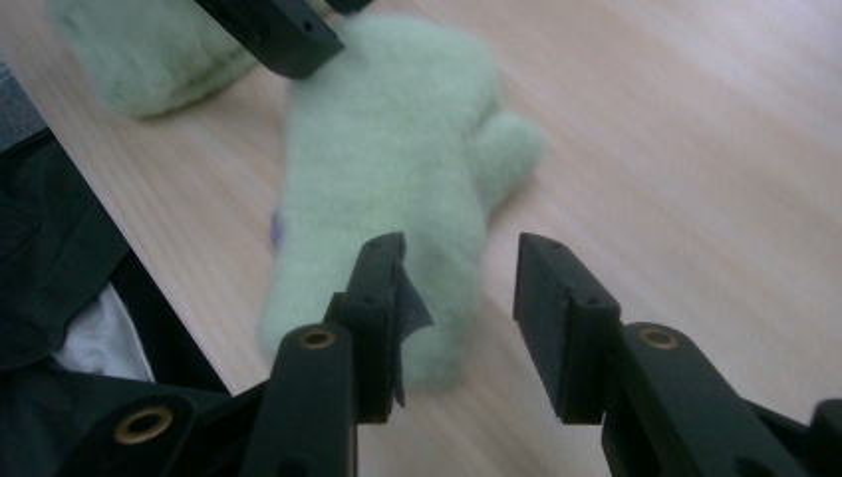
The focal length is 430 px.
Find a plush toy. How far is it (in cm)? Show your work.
Location: (410, 152)
Opposite edges: (285, 175), (487, 216)
Size in the image = √((487 - 285)² + (216 - 175)²) = 206 px
True size ≈ 6.4 cm
Depth = focal length × true size / size in the image = 430 × 6.4 / 206 = 13.4 cm
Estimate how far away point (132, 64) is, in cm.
14.6
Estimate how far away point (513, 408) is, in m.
0.120
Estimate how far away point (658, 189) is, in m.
0.140
